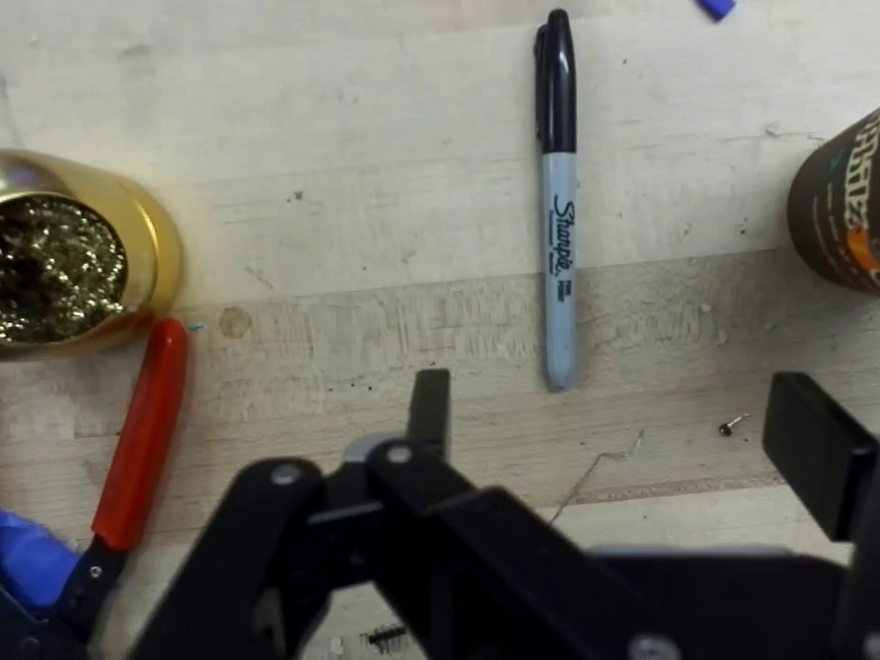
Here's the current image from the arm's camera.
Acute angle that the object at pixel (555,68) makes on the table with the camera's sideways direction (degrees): 89
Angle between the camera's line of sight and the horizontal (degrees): 84
